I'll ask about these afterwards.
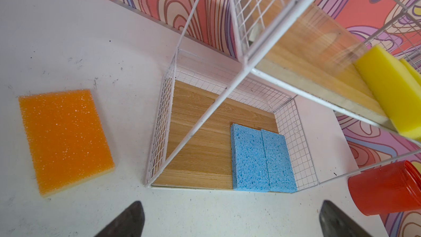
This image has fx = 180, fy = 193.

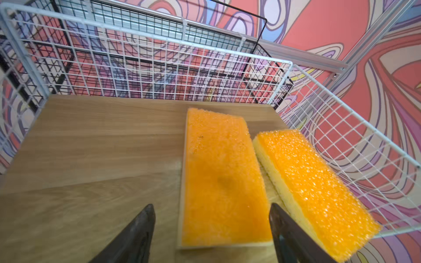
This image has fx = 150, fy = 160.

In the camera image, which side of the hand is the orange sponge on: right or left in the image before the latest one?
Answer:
Left.
